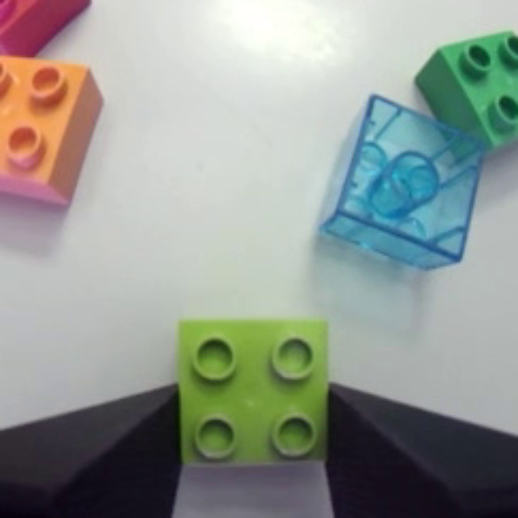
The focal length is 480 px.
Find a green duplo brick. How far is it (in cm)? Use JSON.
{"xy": [252, 363], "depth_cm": 9.7}
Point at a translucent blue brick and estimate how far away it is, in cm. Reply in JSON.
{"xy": [403, 186], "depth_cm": 10.5}
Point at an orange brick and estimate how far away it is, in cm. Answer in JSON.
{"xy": [33, 99], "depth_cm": 10.0}
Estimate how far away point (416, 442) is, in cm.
6.1
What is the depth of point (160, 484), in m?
0.08
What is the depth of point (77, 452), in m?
0.06
